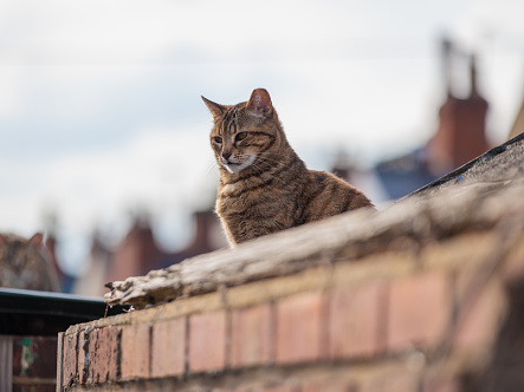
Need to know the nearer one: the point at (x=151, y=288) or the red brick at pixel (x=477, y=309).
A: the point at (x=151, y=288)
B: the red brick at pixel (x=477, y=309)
B
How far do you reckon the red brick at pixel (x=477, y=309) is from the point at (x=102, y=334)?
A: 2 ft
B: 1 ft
A
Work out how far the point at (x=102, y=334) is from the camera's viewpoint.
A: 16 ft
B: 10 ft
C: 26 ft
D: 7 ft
D
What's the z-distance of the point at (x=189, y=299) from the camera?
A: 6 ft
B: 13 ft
A
